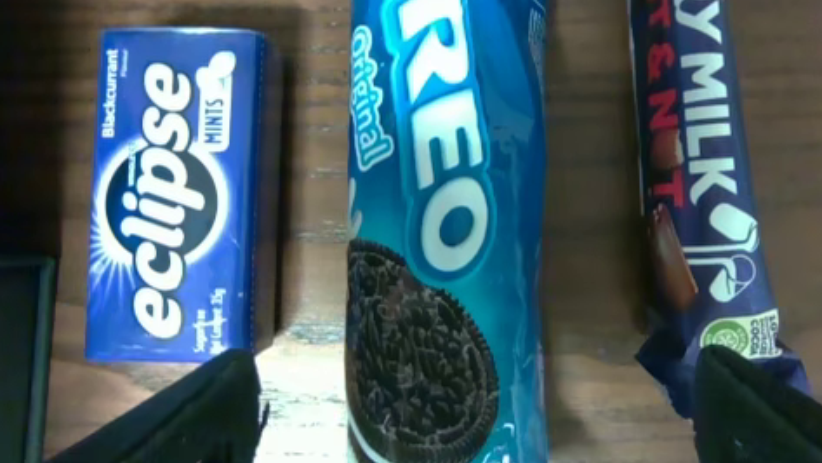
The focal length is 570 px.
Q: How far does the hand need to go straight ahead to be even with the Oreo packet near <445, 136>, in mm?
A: 31
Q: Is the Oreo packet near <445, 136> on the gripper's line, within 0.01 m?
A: No
